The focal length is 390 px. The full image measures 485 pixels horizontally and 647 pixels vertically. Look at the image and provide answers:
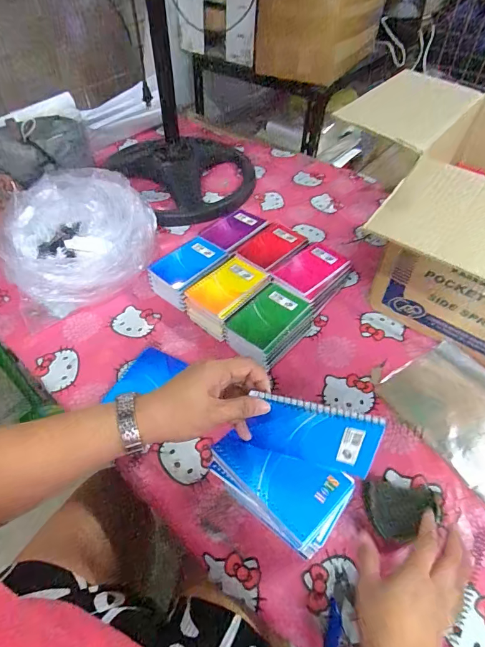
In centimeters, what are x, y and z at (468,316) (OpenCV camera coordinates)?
(34.6, -1.0, 59.2)

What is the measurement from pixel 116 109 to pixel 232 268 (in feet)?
2.211

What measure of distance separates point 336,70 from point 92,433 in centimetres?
112.7

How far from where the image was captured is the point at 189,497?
50.0 cm

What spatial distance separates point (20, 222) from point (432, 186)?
66.5 cm

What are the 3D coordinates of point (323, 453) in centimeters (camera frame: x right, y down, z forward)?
(8.2, 13.3, 39.5)

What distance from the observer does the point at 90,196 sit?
2.435 ft

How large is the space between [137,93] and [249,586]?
116.1 centimetres

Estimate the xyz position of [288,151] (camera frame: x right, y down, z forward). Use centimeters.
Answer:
(13.2, -49.0, 110.3)

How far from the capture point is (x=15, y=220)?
68.0cm

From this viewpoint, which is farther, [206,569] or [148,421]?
[206,569]

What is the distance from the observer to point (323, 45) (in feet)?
3.170

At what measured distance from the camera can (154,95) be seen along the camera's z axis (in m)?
1.120

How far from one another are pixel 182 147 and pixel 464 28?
121.6cm

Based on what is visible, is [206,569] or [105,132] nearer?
[206,569]

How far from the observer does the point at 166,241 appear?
85.6 cm

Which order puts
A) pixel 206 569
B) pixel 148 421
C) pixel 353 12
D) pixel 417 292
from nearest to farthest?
1. pixel 148 421
2. pixel 206 569
3. pixel 417 292
4. pixel 353 12

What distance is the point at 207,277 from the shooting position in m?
0.688

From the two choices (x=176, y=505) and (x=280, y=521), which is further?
(x=176, y=505)

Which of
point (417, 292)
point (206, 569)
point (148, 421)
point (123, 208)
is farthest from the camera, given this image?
point (123, 208)

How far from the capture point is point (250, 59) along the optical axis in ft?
3.591

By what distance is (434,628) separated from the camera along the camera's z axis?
13.28 inches

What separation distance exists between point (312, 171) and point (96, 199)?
0.568 metres
